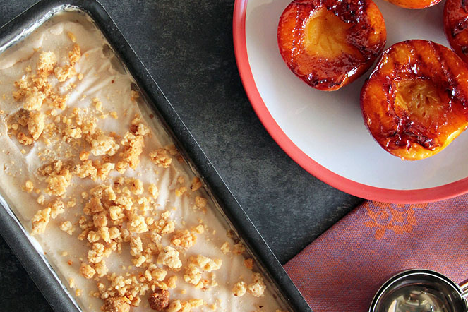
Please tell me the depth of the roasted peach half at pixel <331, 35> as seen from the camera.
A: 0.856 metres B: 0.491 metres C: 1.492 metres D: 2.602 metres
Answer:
B
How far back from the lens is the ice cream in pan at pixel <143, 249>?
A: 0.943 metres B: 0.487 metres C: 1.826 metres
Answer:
B
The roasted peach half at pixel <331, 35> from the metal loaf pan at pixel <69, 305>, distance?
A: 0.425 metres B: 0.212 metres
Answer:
B
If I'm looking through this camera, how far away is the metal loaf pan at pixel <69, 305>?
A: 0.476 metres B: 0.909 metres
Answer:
A
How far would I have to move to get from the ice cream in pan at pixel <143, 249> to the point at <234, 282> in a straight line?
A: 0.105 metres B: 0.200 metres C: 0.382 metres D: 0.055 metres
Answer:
D
